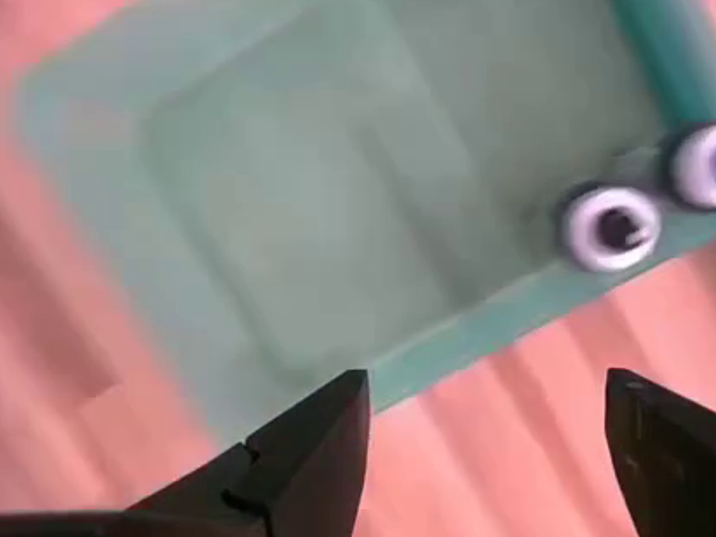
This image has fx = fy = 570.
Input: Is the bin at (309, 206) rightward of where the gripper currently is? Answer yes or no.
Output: no
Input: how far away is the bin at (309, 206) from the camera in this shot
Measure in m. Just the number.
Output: 0.287
